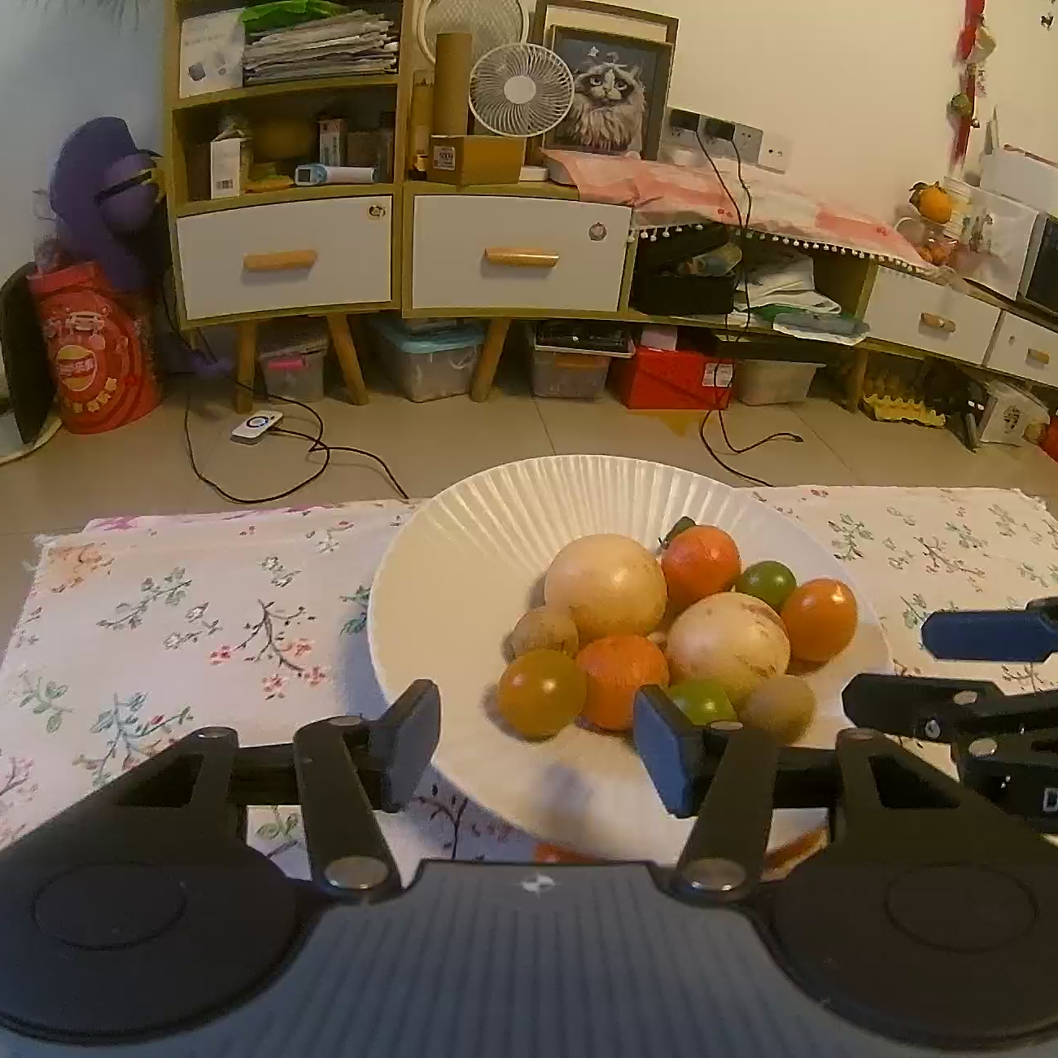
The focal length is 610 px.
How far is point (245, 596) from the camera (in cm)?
25.8
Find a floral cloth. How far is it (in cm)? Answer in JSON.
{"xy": [155, 630], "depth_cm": 23.5}
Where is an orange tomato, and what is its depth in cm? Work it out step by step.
Position in the image: (620, 666)
Edge pixels: (619, 636), (629, 729)
Size in pixels = sqrt((629 - 619)^2 + (729 - 636)^2) = 94 px
Real size: about 3.4 cm
Depth = focal length * real size / size in pixels = 610 * 3.4 / 94 = 22.1 cm
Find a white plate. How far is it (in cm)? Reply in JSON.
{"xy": [466, 563], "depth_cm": 25.2}
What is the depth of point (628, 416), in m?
1.109
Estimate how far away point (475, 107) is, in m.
0.824
